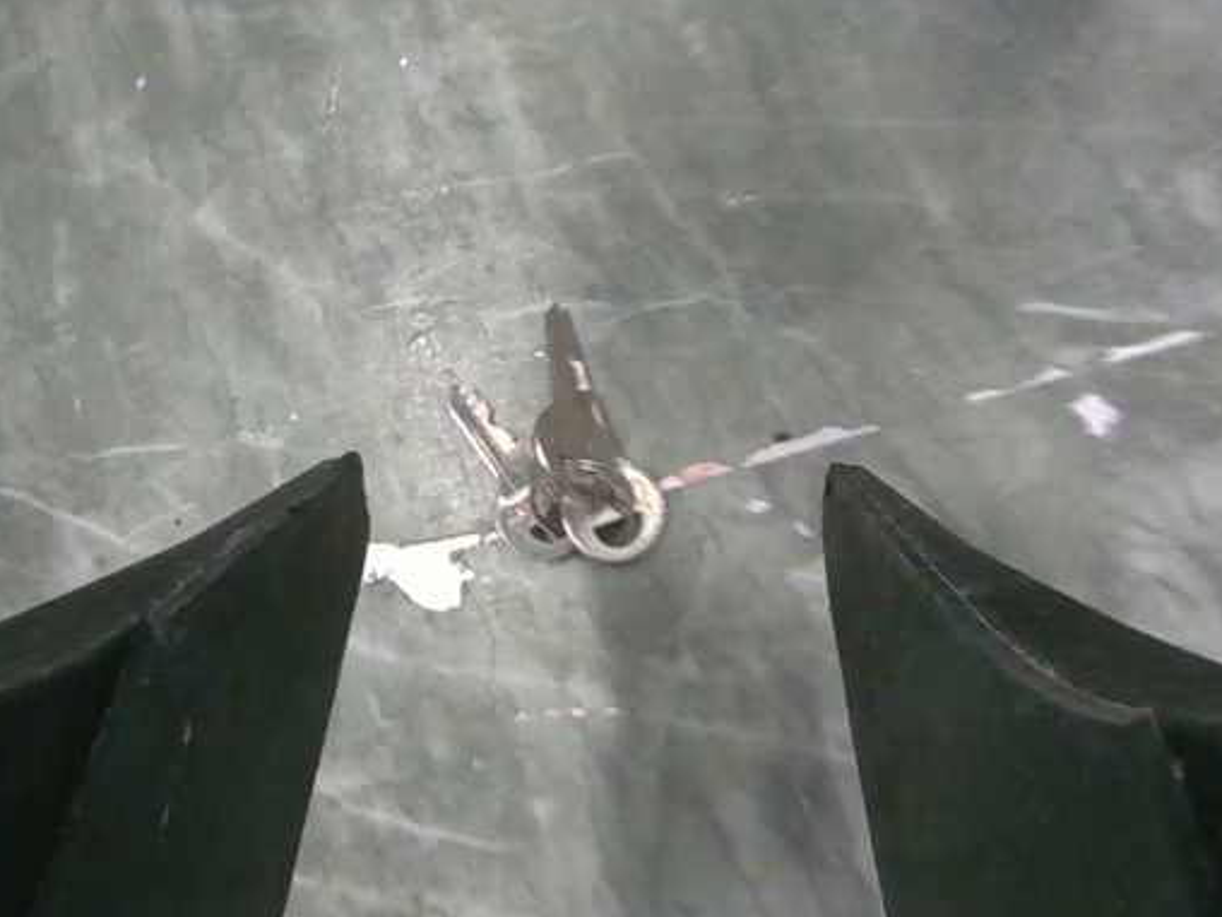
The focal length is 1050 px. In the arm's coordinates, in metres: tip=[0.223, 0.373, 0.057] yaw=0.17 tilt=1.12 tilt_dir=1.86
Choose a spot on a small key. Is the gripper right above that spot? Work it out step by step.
Small key: at (530, 535)
Where the gripper would land: (664, 514)
Error right in the picture ≈ -0.026 m
Error up in the picture ≈ -0.004 m
Picture right, in the arm's axes = (cos(yaw), sin(yaw)) = (cos(0.17), sin(0.17)) = (0.986, 0.169)
Picture up, in the arm's axes = (-sin(yaw), cos(yaw)) = (-0.169, 0.986)
Move = error right * picture right + error up * picture up = -0.026 * (0.986, 0.169) + (-0.004) * (-0.169, 0.986) = (-0.025, -0.008) m
New position = tip + move = (0.223, 0.373) + (-0.025, -0.008) = (0.198, 0.365) m
Distance to move = sqrt((-0.025)^2 + (-0.008)^2) = 0.026 m
Lined up (within 0.02 m)? 0.026 >= 0.02, so no
